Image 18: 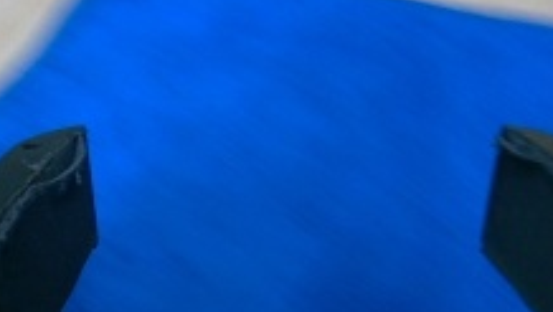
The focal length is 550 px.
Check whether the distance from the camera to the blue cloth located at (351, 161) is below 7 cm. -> No
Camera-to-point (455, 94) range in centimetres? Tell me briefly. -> Maybe 18.6 cm.
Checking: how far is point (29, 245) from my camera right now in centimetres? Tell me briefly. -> It's 7.5 cm away.
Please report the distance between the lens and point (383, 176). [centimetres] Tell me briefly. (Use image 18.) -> 17.3 cm or so.
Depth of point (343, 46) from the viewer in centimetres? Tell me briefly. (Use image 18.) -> It's roughly 20.1 cm from the lens.
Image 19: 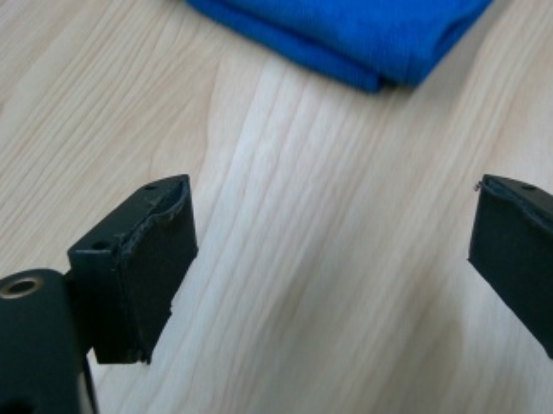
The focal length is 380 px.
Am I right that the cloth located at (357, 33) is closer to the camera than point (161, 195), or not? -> No
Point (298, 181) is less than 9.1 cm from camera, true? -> No
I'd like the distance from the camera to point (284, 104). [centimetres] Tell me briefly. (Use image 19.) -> 15.9 cm from the camera.
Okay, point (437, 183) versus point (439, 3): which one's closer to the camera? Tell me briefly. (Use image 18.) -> Point (437, 183), I think.
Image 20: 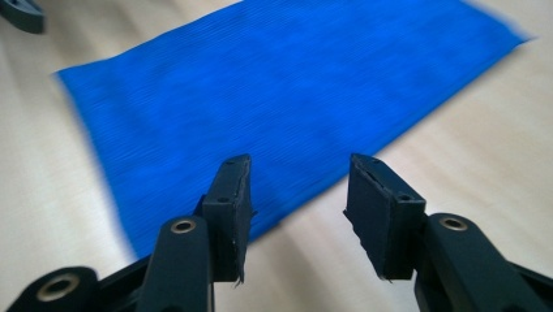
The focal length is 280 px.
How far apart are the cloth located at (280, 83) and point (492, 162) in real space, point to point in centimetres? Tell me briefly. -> About 13.2 cm.
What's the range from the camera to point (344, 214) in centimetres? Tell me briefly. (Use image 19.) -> Close to 13.5 cm.
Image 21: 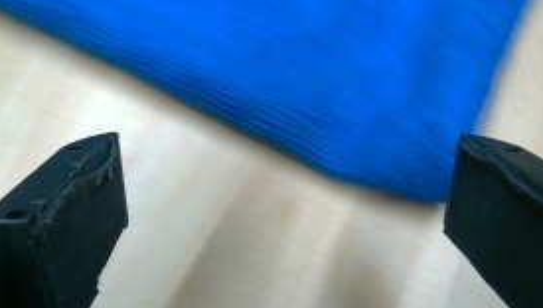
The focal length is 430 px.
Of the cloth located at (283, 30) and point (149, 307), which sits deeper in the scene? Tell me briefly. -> The cloth located at (283, 30) is more distant.
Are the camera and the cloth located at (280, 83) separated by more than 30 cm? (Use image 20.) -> No
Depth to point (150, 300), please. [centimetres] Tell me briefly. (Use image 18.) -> About 15.8 cm.
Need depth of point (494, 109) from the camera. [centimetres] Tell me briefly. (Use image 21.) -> Close to 15.2 cm.
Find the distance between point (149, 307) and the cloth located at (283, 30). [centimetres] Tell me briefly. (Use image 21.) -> About 10.8 cm apart.
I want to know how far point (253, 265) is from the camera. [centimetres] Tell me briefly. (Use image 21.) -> 12.3 cm from the camera.
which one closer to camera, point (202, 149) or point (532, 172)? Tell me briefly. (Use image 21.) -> Point (532, 172) is the nearer one.
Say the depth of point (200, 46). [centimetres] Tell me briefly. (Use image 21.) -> Approximately 15.7 cm.
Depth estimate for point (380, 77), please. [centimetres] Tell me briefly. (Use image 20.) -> Depth: 19.0 cm.
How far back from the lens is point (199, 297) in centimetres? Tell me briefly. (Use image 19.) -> It's about 13.6 cm away.
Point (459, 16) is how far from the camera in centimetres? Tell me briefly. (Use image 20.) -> Looks like 22.5 cm.
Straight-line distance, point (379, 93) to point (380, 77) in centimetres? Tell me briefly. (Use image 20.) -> Around 1.5 cm.
